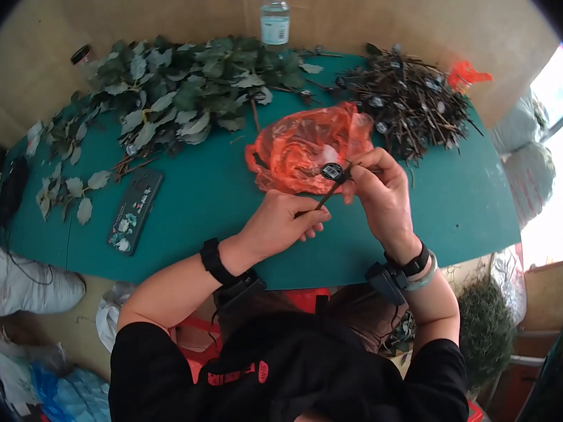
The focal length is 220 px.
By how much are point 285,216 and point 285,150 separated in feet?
0.500

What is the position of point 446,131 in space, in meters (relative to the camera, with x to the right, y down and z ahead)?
(0.372, -0.179, 0.357)

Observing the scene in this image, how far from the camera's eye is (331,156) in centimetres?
36.1

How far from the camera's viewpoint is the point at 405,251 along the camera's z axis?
23.5cm

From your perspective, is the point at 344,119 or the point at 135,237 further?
the point at 344,119

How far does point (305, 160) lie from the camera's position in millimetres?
360

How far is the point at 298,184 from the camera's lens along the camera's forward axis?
33.6 centimetres

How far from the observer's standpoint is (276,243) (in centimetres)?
26.0

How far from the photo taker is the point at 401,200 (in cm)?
21.8

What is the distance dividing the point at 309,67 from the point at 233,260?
0.480m

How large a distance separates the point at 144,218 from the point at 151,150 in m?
0.143

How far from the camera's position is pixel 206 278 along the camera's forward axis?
254 millimetres

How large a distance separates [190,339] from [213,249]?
954mm

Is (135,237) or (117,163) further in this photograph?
(117,163)

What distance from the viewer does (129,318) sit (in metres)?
0.219

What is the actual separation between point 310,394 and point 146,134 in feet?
1.484

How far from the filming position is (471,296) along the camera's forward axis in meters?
0.884

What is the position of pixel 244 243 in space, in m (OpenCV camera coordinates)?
(-0.045, 0.040, 0.261)

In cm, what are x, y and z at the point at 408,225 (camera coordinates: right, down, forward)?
(15.2, 1.7, 22.8)

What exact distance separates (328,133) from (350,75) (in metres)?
0.203
